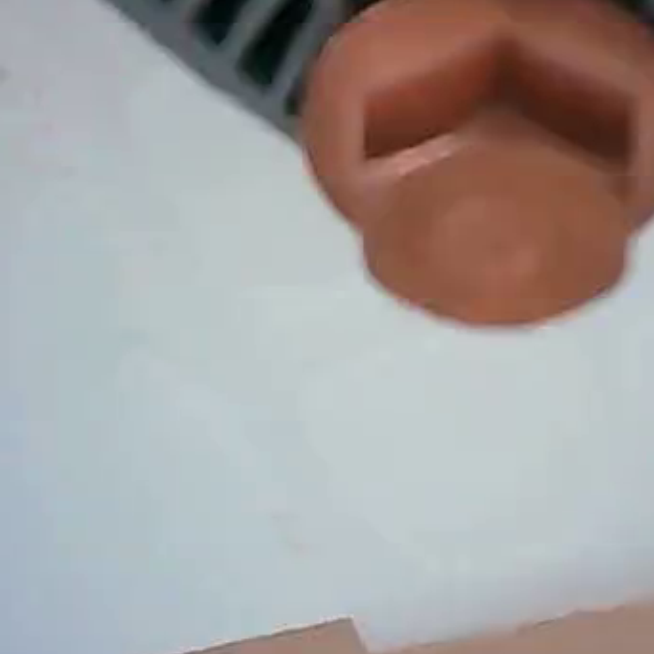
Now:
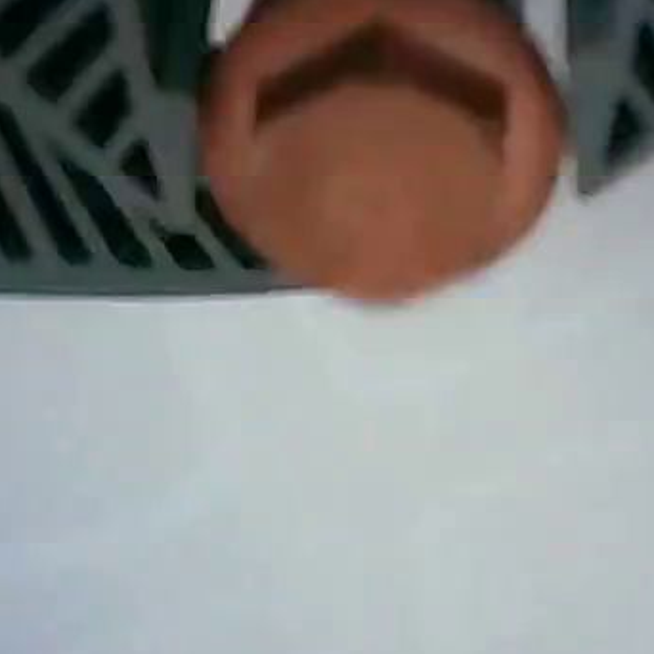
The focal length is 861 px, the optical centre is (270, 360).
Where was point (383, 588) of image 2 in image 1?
out of view
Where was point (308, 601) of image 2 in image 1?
out of view
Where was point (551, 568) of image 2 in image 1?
out of view
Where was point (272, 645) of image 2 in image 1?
out of view
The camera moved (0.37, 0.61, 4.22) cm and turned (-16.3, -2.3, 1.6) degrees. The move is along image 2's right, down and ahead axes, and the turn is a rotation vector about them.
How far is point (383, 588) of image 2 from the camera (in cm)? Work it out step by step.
Same point in image 1: out of view, so can't triangulate
Depth by eye ≈ 23.2 cm
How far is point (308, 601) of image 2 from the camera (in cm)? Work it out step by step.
Same point in image 1: out of view, so can't triangulate
Depth by eye ≈ 22.8 cm
